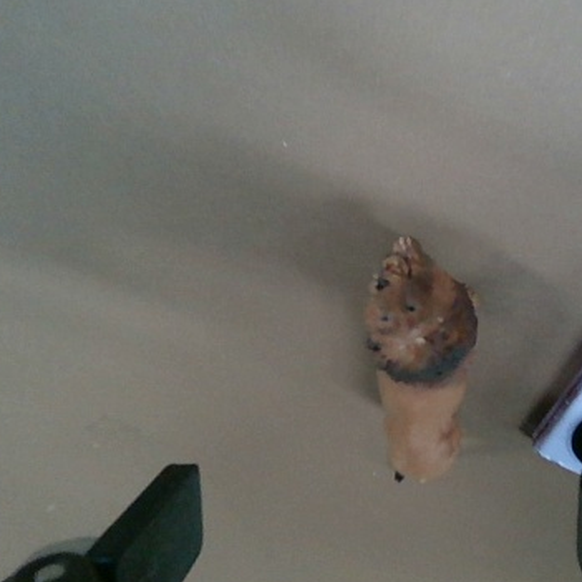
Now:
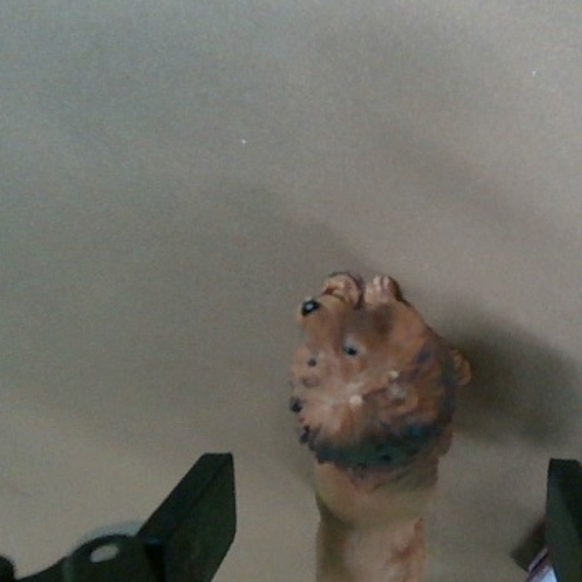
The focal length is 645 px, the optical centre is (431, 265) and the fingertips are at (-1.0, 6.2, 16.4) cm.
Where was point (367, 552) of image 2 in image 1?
[424, 437]
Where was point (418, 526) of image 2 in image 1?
[454, 415]
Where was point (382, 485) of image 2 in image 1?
[433, 391]
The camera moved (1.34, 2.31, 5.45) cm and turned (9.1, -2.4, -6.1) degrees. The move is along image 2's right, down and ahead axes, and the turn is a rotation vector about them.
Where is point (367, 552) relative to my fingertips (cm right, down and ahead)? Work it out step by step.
In image 1: (424, 437)
Lens distortion: small
Corrected for the turn = (424, 437) rotated by (-9.1, 2.4, 6.1) degrees = (426, 552)
Shift in x = 426 − 367 = 59 px
Pixels from centre = 426 − 431 = -5 px
Depth = (focal length × move right − pixels from centre × move ahead) / shift = (645 × 1.34 − (-5) × 5.45) / 59 = (864.3 − (-27.25)) / 59 = 891.55 / 59 = 15.1 cm
Right of the camera = (x − centre x) × depth / focal length = (367 − 431) × 15.1 / 645 = -1.5 cm
Down from the camera = (y − centre y) × depth / focal length = (552 − 265) × 15.1 / 645 = 6.7 cm
From the fingertips = (right, down, depth) − fingertips = (-1.5, 6.7, 15.1) − (-1.0, 6.2, 16.4) = (-0.5, 0.5, -1.3) cm
If I closed now, would that point be between the fingertips? yes
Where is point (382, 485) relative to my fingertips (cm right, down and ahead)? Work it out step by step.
In image 1: (433, 391)
Lens distortion: small
Corrected for the turn = (433, 391) rotated by (-9.1, 2.4, 6.1) degrees = (441, 503)
Shift in x = 441 − 382 = 59 px
Pixels from centre = 441 − 431 = 10 px
Depth = (focal length × move right − pixels from centre × move ahead) / shift = (645 × 1.34 − 10 × 5.45) / 59 = (864.3 − 54.5) / 59 = 809.8 / 59 = 13.7 cm
Right of the camera = (x − centre x) × depth / focal length = (382 − 431) × 13.7 / 645 = -1.0 cm
Down from the camera = (y − centre y) × depth / focal length = (485 − 265) × 13.7 / 645 = 4.7 cm
From the fingertips = (right, down, depth) − fingertips = (-1.0, 4.7, 13.7) − (-1.0, 6.2, 16.4) = (0.0, -1.5, -2.7) cm
If I closed now, would that point be between the fingertips? maybe
